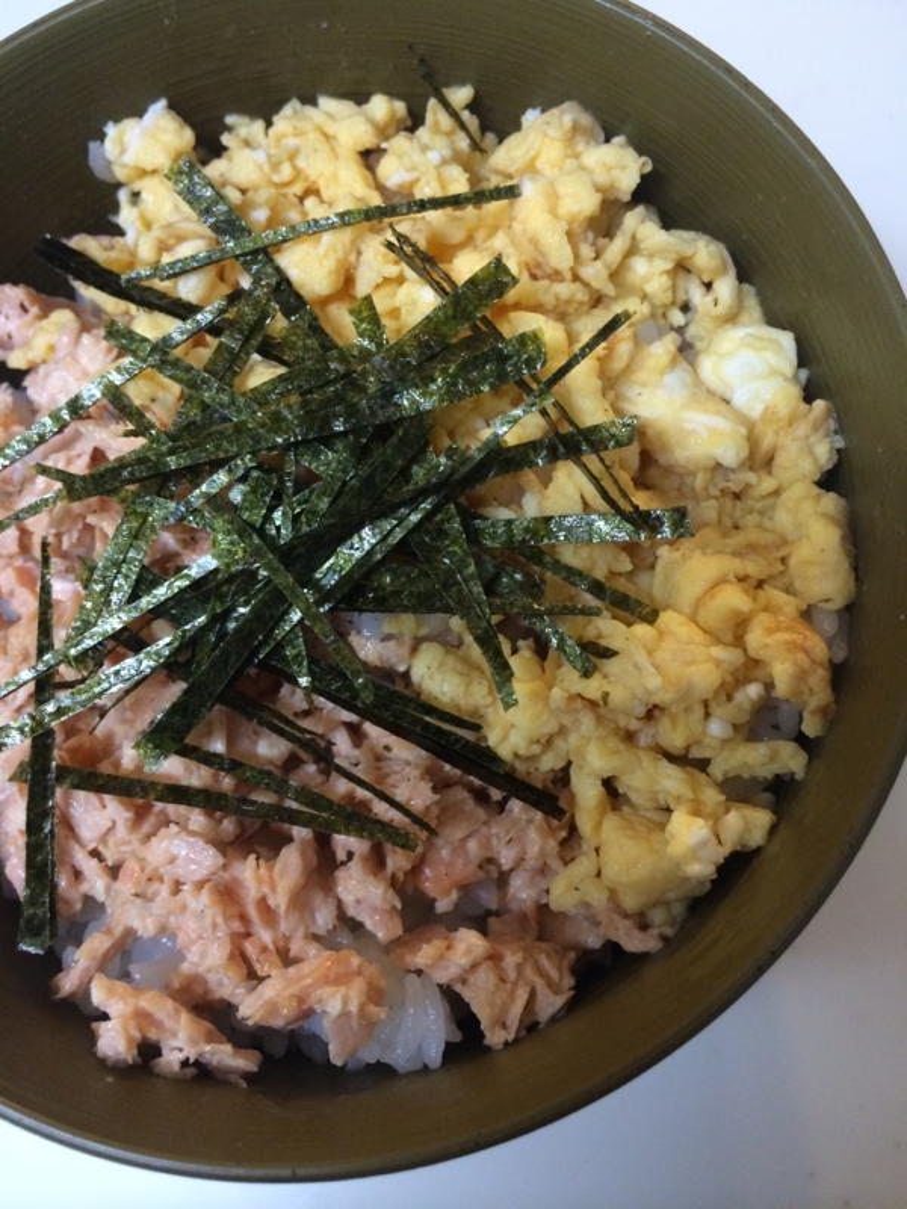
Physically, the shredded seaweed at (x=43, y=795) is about 0.05 meters in length.
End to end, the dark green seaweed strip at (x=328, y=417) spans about 0.06 meters.
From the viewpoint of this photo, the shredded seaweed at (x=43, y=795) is 0.15 meters away.
